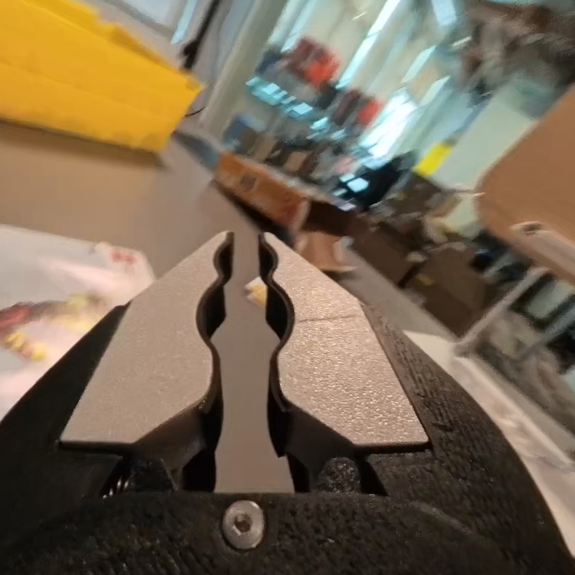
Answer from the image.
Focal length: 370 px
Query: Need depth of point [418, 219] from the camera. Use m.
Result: 2.813 meters
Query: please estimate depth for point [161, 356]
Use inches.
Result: 3.1 inches
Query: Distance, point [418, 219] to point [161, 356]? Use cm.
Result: 294.7 centimeters
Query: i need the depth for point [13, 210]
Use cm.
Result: 22.3 centimeters
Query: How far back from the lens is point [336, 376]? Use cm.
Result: 7.9 centimeters
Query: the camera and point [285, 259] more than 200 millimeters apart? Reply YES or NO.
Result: NO
